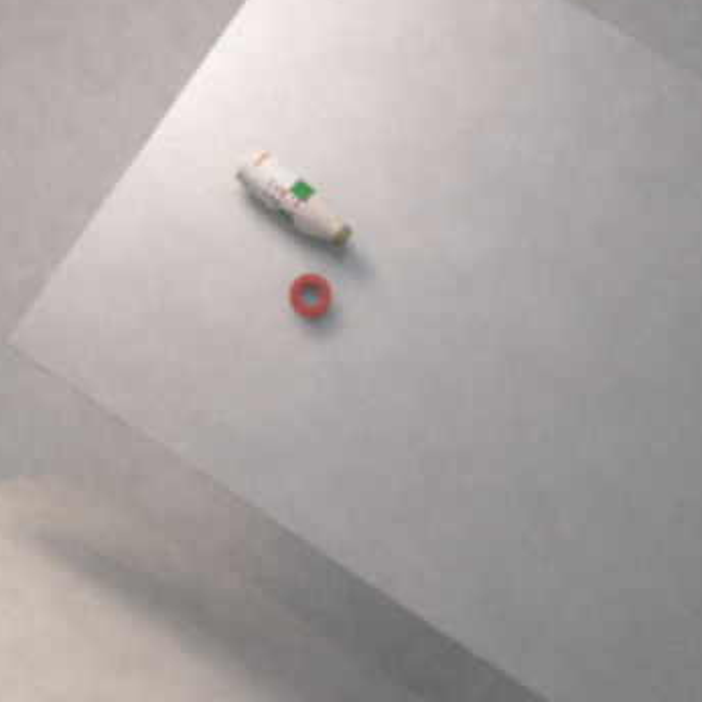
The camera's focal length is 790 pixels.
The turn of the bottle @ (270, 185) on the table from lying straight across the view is 38 deg.
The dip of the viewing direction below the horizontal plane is 82 deg.
